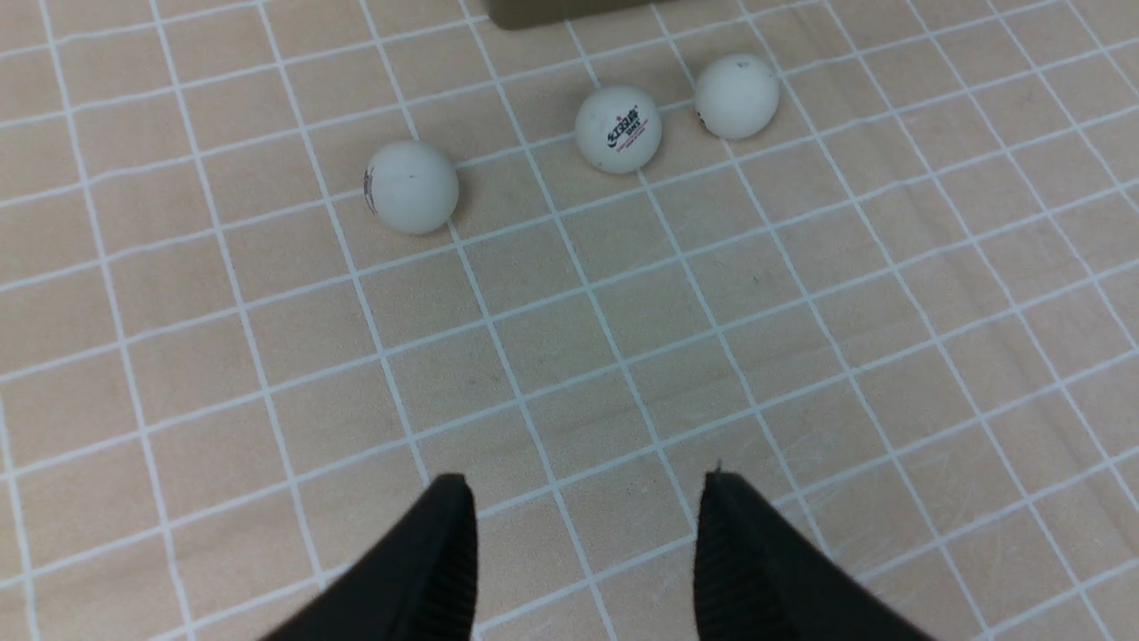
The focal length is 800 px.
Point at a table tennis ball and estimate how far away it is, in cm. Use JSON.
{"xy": [409, 176], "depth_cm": 33.2}
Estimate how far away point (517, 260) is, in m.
0.36
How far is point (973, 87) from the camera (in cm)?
43.4
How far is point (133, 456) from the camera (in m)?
0.32
